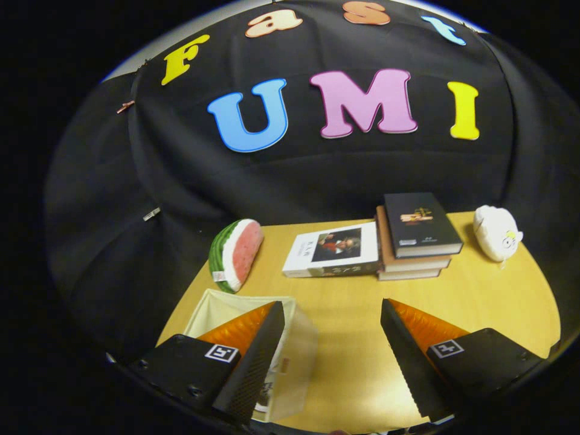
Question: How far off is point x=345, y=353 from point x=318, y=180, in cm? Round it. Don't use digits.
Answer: sixty-six centimetres

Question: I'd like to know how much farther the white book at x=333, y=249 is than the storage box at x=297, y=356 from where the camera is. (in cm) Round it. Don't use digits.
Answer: twenty-eight centimetres

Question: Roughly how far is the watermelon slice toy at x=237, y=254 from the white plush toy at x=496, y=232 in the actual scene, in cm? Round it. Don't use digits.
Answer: seventy-five centimetres

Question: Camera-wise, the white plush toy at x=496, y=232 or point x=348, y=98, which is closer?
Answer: the white plush toy at x=496, y=232

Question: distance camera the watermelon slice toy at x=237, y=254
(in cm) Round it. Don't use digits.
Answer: fifty-eight centimetres

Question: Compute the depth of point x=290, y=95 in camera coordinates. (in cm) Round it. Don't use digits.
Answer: fifty-eight centimetres

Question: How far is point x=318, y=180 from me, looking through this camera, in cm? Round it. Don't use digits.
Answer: seventy-five centimetres

